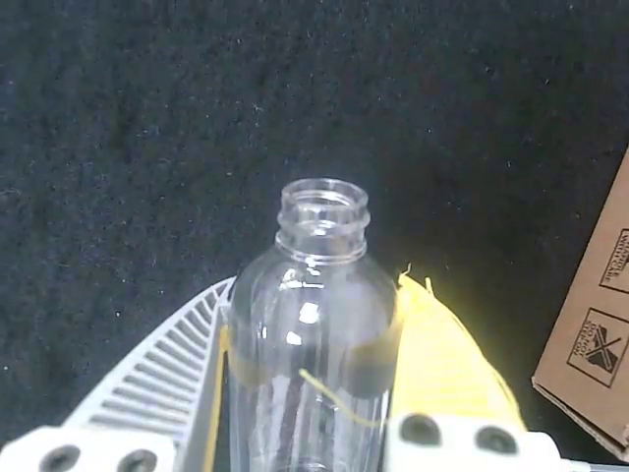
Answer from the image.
Along the camera's viewing axis, point (245, 89) is 6.7 inches out.
The distance between the lens and point (206, 343) is 4.1 inches.
The segment joining point (515, 290) and point (61, 176) has a length of 7.2 inches.
